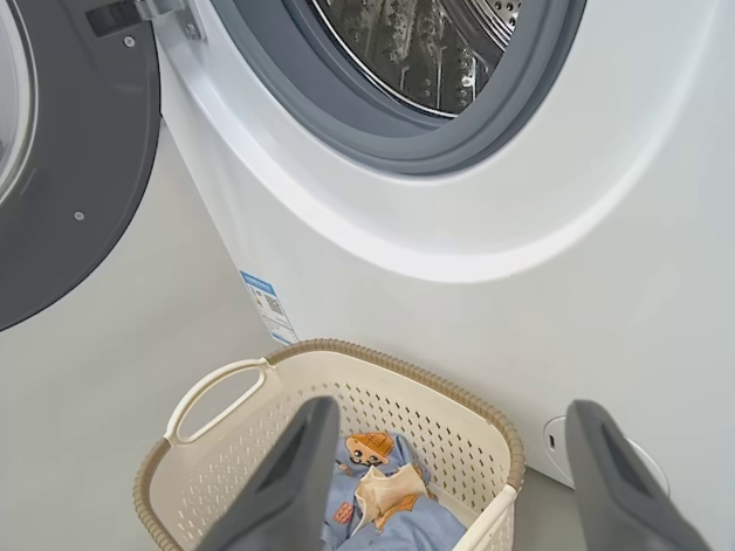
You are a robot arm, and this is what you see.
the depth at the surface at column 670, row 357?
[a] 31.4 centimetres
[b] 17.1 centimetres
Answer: a
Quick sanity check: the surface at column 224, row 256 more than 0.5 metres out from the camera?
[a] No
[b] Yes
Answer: b
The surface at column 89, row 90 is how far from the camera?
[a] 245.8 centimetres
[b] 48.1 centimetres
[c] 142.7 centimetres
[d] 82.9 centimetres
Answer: b
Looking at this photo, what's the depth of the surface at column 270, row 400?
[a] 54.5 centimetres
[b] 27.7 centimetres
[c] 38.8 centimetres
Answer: a
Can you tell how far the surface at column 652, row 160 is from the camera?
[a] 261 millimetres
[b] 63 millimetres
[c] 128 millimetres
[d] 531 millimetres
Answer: a
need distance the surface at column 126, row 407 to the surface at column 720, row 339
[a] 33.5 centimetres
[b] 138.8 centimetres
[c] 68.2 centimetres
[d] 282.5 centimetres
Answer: c
